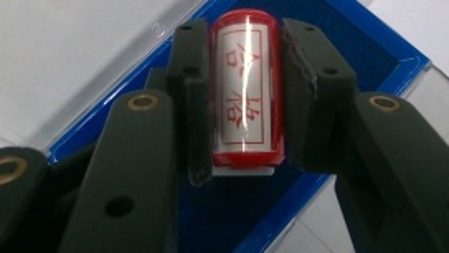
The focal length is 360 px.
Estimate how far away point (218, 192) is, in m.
0.13
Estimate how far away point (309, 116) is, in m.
0.09
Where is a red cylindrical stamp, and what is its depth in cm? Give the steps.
Position in the image: (245, 32)
Opposite edges: (246, 10), (248, 167)
Apparent size = √((248 − 246)² + (167 − 10)²) = 157 px
Real size ≈ 4.7 cm
Distance from the camera = focal length × real size ÷ apparent size = 360 × 4.7 ÷ 157 = 10.8 cm
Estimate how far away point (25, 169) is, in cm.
6.2
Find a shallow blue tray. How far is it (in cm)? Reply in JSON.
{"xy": [235, 212], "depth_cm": 13.0}
